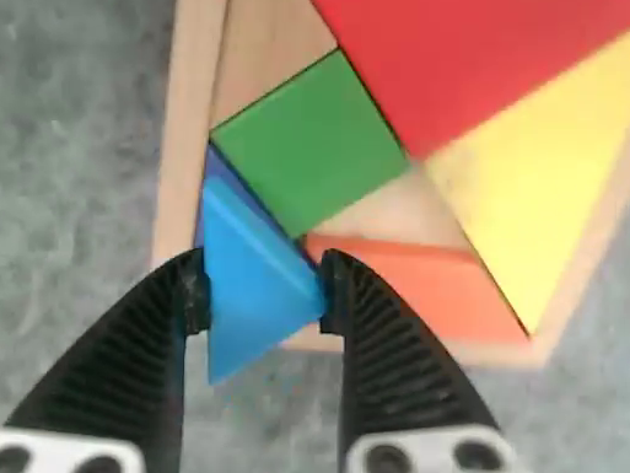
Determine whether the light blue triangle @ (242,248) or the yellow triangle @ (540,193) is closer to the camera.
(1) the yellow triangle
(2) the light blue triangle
2
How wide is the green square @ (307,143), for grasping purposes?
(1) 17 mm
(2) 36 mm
2
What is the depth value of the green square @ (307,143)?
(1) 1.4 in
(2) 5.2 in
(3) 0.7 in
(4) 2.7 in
2
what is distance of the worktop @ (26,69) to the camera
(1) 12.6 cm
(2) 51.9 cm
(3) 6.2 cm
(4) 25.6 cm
1
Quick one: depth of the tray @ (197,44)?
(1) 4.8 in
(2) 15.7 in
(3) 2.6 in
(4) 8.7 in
1
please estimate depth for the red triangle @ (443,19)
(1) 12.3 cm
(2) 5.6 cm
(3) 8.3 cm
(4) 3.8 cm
1
